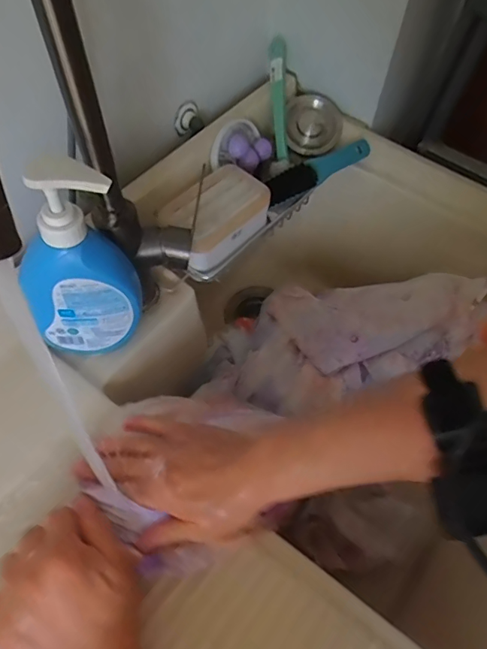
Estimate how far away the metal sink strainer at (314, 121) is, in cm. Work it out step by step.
Opposite edges: (314, 93), (314, 156)
True span ≈ 8.8 cm
Span in pixels = 156 − 93 = 63 px
Focal length ≈ 470 px
Depth = focal length × true span ÷ span in pixels = 470 × 8.8 ÷ 63 = 65.7 cm
